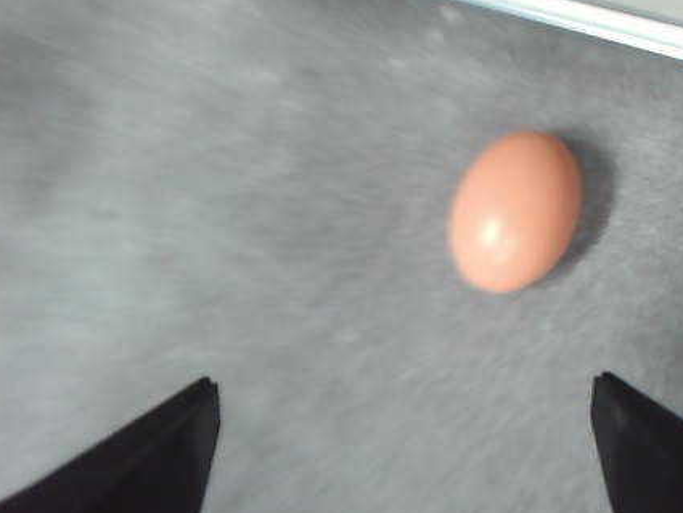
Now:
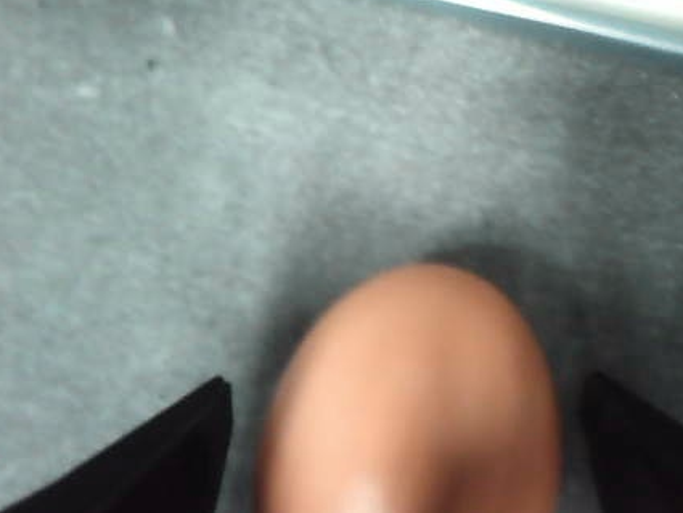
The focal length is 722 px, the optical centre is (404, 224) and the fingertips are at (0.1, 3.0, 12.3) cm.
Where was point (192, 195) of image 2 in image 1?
[438, 110]
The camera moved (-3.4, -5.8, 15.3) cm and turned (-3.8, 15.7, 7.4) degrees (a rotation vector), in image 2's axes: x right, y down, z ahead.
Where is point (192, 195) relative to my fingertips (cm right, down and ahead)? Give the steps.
In image 1: (438, 110)
Lens distortion: small
Corrected for the turn = (438, 110) rotated by (3.8, -15.7, -7.4) degrees = (218, 66)
Disparity in y = 66 - 195 = -129 px
Pixels from centre = 66 - 224 = -158 px
Depth = (focal length × move down - pixels from centre × move ahead) / disparity = (722 × (-5.8) - (-158) × 15.3) / (-129) = (-4187.6 - (-2417.4)) / (-129) = -1770.2 / (-129) = 13.7 cm
Right of the camera = (x - centre x) × depth / focal length = (192 - 404) × 13.7 / 722 = -4.0 cm
Down from the camera = (y - centre y) × depth / focal length = (195 - 224) × 13.7 / 722 = -0.6 cm
From the fingertips = (right, down, depth) - fingertips = (-4.0, -0.6, 13.7) - (0.1, 3.0, 12.3) = (-4.1, -3.6, 1.4) cm
Between the fingers? no
